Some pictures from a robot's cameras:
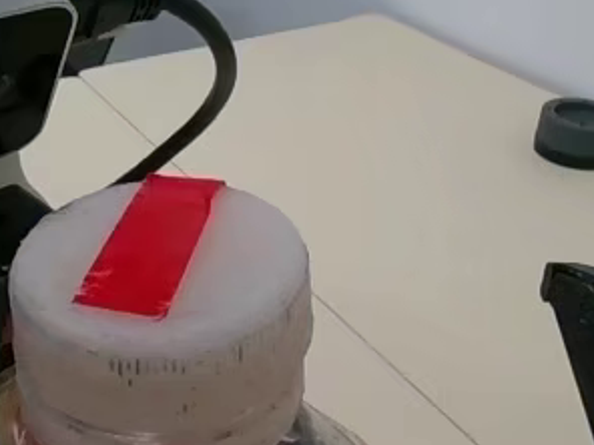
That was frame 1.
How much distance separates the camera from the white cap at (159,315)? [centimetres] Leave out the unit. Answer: 9.2
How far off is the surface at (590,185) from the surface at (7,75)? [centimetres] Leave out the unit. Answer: 58.8
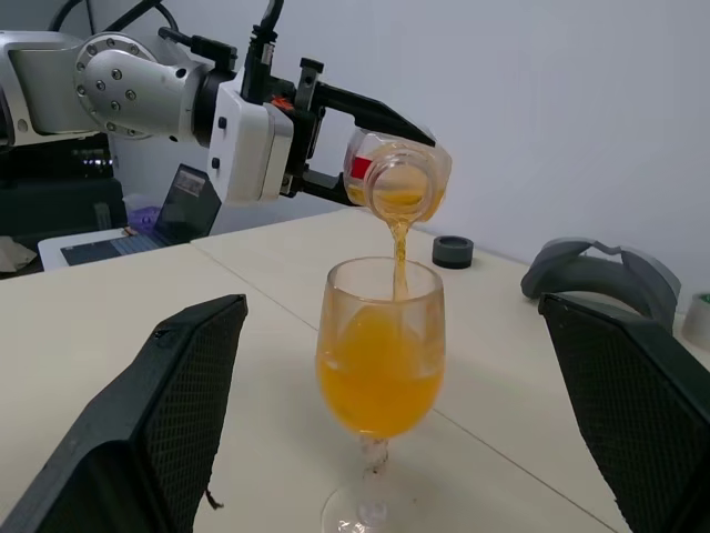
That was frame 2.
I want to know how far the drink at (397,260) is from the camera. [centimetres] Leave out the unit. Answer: 25.0
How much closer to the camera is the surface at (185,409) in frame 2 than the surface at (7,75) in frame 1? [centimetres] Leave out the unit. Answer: 6.5
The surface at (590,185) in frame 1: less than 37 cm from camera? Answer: no
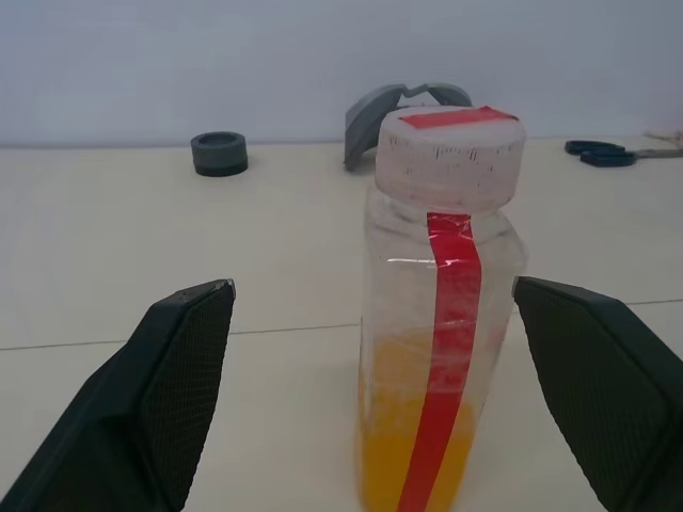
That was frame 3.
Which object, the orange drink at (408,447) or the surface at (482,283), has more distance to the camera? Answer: orange drink at (408,447)
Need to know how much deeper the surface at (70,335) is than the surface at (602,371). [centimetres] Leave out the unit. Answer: 19.1
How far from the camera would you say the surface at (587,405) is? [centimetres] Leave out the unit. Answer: 7.4
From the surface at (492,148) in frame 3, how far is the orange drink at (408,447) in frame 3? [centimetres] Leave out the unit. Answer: 9.9
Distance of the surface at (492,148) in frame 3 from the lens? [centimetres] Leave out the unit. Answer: 9.6
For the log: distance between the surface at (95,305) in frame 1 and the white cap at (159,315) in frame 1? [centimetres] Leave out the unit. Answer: 0.8
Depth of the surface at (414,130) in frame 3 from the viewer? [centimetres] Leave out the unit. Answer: 9.9
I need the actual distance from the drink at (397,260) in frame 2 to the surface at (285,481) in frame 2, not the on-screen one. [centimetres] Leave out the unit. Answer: 19.3
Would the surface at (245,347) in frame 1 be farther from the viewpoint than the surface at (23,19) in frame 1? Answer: no
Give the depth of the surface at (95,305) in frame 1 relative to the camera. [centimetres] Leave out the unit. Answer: 9.3
